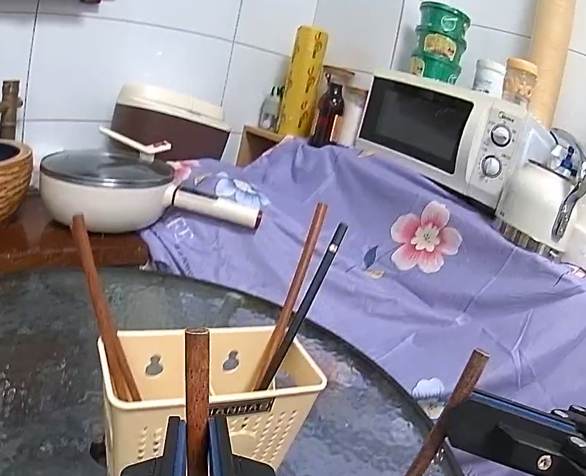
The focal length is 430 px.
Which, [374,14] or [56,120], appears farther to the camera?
[374,14]

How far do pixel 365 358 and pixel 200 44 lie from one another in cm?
101.9

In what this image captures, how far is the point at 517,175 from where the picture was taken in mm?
784

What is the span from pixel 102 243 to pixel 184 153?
0.354m

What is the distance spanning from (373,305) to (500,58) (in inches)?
37.11

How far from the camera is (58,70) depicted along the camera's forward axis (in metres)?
0.945

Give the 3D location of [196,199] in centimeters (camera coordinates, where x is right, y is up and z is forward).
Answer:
(-18.8, 7.9, 83.5)

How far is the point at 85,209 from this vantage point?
0.724 m

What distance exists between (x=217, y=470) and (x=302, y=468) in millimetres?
352

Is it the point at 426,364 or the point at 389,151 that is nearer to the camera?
the point at 426,364

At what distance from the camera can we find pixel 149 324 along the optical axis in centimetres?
55.2

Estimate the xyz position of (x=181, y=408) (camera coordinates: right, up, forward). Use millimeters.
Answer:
(-61, -96, 220)

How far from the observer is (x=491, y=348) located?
2.261ft

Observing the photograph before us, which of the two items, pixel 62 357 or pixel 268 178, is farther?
pixel 268 178

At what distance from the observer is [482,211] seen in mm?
911

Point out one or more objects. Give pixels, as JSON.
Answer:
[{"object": "cream perforated utensil holder", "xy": [218, 404]}]

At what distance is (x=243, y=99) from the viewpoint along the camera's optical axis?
1.350m

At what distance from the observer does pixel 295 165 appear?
1.170 metres
